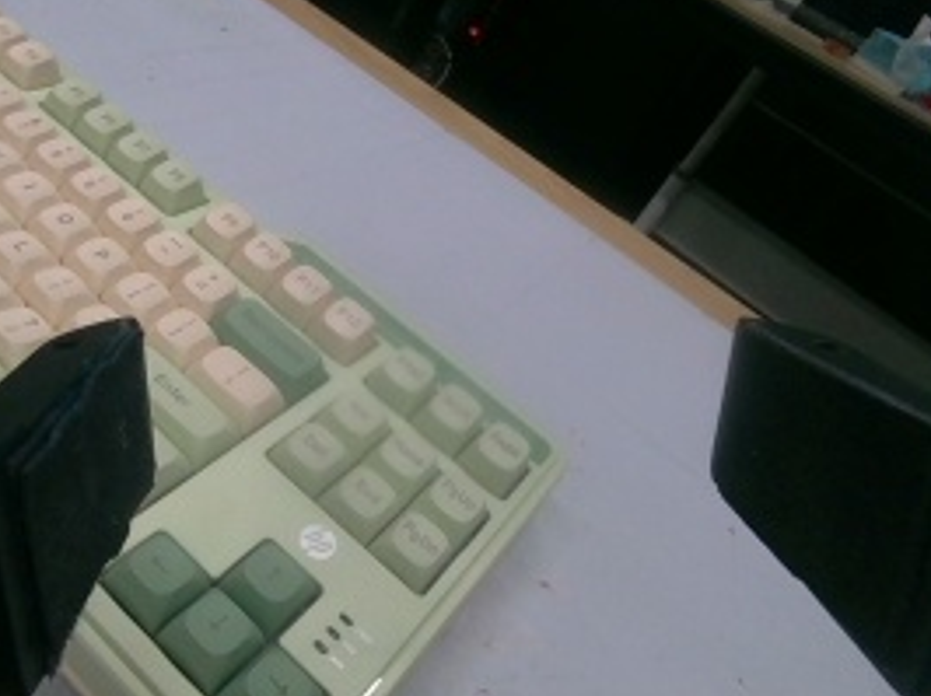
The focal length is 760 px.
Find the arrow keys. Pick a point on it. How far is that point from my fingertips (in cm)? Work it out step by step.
Where the fingertips would meet: at (433, 383), depth: about 11.2 cm
Arrow keys: at (215, 620), depth: about 16.9 cm
Ahead = object depth - fingertip depth = 16.9 - 11.2 = 5.7 cm
Right of the fingertips: about -4.4 cm
Down from the fingertips: about 5.6 cm
Total distance = sqrt(ahead^2 + right^2 + down^2) = sqrt(5.7^2 + (-4.4)^2 + 5.6^2) = 9.1 cm
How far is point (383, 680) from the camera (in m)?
0.182
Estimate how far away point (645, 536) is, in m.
0.290
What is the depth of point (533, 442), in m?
0.256
